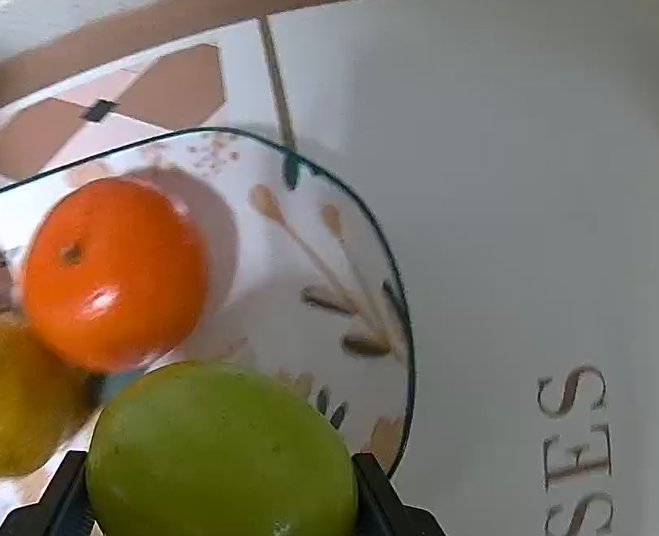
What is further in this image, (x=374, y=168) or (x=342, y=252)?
(x=374, y=168)

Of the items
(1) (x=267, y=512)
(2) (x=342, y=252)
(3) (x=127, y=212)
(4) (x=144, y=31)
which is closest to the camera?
(1) (x=267, y=512)

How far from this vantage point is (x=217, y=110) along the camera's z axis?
202 mm

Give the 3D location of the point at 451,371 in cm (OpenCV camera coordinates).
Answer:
(4.2, 3.4, 16.6)

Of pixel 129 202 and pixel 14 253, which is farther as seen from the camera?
pixel 14 253

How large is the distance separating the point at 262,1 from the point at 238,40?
27mm

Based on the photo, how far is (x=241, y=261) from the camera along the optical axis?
17.3 cm

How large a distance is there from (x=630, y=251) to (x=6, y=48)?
31.5 centimetres

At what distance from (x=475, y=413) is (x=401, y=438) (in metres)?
0.041

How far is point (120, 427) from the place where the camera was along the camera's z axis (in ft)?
0.286

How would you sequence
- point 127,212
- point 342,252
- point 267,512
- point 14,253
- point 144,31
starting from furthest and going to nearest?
point 144,31 → point 14,253 → point 342,252 → point 127,212 → point 267,512

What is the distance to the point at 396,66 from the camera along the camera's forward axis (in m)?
0.200

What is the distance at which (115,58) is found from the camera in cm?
21.7

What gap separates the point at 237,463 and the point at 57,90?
0.725 feet

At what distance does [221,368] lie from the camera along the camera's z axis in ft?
0.325

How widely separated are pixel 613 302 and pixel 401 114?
0.108 meters

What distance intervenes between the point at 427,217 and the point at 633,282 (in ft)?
0.282

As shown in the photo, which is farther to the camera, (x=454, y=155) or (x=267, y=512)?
(x=454, y=155)

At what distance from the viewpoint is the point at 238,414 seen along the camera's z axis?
88 mm

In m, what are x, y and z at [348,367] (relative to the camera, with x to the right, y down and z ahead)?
(0.006, 0.030, 0.153)

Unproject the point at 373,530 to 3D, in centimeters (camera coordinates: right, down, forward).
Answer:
(1.0, 4.9, 8.5)

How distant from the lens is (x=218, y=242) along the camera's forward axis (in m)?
0.174

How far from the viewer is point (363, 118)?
0.194 meters
